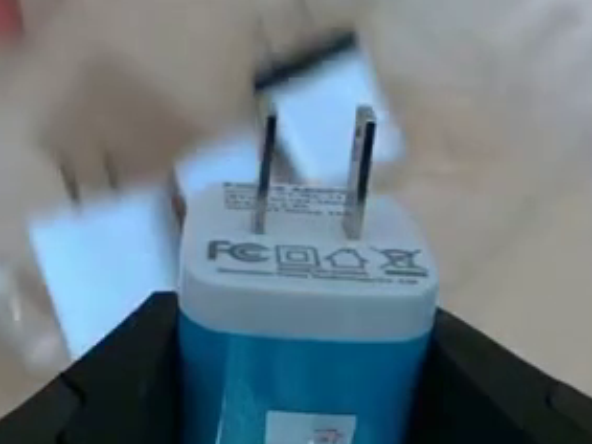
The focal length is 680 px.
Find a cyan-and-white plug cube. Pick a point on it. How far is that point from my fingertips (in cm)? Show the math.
Where the fingertips would meet: at (288, 322), depth ≈ 10.9 cm
Cyan-and-white plug cube: at (300, 375), depth ≈ 8.1 cm
Forward = object depth - fingertip depth = 8.1 - 10.9 = -2.8 cm
Right of the fingertips ≈ -0.1 cm
Down from the fingertips ≈ 0.2 cm
Distance = √(forward² + right² + down²) = √((-2.8)² + (-0.1)² + 0.2²) = 2.8 cm
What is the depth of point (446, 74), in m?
0.194
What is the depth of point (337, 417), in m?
0.082
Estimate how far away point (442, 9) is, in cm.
19.0
